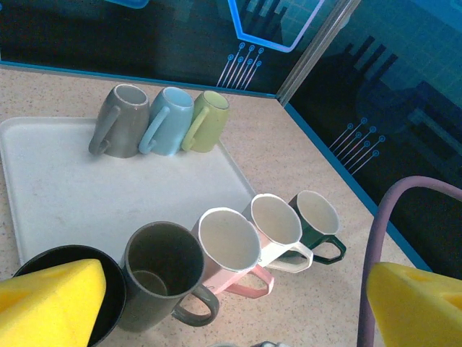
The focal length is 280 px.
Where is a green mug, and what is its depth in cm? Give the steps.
Pixel: (211, 115)
Opposite edges: (198, 151), (216, 92)
Span in the image = sqrt((216 - 198)^2 + (151 - 92)^2) = 62 px
Physical span: about 12.0 cm
Distance from the camera = focal length * physical span / span in the image = 280 * 12.0 / 62 = 54.2 cm
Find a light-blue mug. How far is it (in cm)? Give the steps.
Pixel: (172, 108)
Opposite edges: (158, 153), (179, 88)
Span in the image = sqrt((179 - 158)^2 + (153 - 88)^2) = 68 px
Physical span: about 12.2 cm
Distance from the camera = focal length * physical span / span in the image = 280 * 12.2 / 68 = 50.2 cm
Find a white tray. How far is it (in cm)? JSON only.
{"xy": [71, 195], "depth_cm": 38.6}
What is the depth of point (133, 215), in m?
0.41
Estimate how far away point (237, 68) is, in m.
0.81
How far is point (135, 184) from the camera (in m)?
0.45
